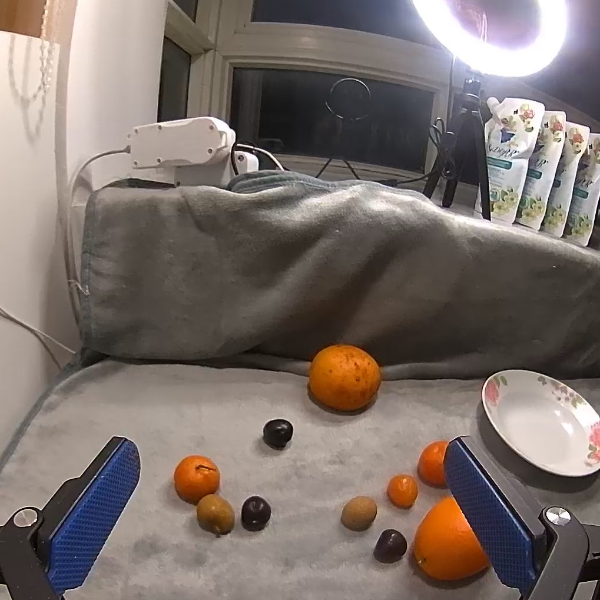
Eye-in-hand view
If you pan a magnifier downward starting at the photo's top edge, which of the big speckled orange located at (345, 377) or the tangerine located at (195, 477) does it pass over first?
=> the big speckled orange
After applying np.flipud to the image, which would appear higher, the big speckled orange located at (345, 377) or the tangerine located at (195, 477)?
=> the tangerine
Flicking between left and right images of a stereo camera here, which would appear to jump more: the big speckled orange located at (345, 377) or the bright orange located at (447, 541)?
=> the bright orange
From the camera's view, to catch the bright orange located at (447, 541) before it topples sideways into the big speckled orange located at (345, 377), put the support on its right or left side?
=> left
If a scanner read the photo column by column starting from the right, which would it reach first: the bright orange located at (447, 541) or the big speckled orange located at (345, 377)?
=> the bright orange
